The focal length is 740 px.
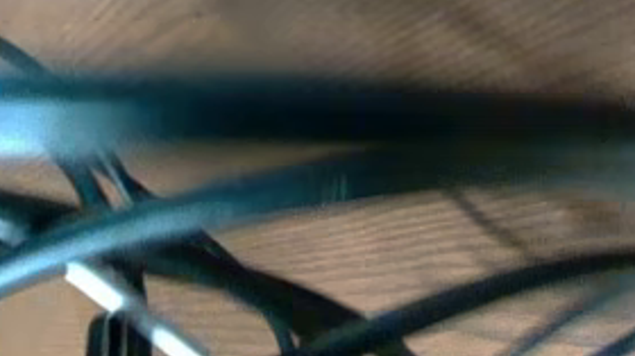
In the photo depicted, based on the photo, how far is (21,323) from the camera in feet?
2.399

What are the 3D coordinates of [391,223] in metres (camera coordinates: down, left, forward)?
(0.017, -0.026, 0.269)

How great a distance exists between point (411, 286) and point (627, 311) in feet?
0.271

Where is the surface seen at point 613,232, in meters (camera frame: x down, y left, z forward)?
(0.015, -0.078, 0.198)

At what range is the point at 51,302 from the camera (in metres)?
0.640

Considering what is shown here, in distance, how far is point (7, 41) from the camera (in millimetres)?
660

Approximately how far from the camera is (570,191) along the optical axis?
0.207 metres

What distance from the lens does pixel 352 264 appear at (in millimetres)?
289

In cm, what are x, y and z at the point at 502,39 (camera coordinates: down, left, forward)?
(-4.1, -5.4, 22.2)

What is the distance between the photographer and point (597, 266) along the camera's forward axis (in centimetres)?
20.3

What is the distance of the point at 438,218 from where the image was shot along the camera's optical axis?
249 mm

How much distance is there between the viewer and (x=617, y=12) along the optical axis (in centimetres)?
19.2

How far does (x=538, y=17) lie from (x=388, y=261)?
103mm

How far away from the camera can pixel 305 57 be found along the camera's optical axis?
300 mm
